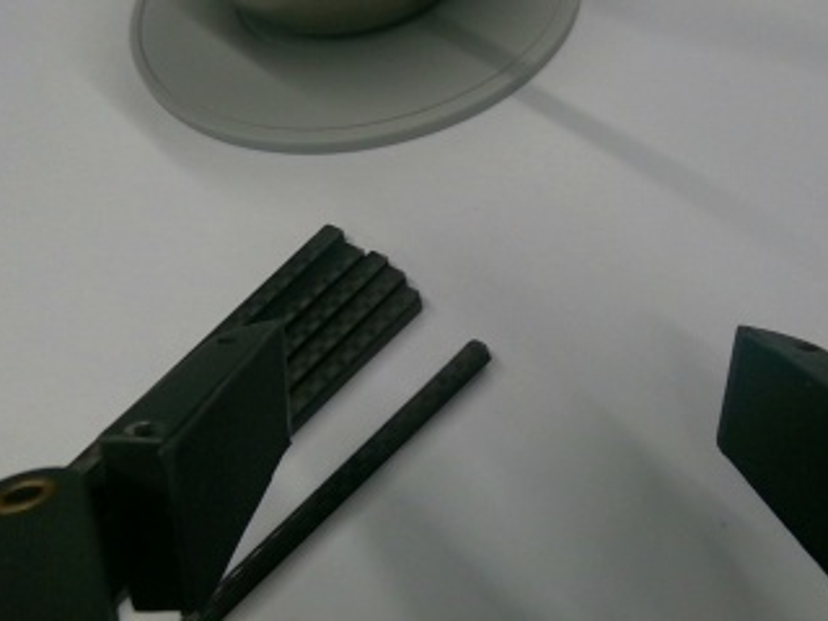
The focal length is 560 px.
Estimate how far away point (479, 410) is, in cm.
12.6
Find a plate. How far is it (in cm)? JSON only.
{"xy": [345, 89], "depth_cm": 17.2}
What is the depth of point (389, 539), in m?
0.11
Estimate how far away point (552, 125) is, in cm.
16.5
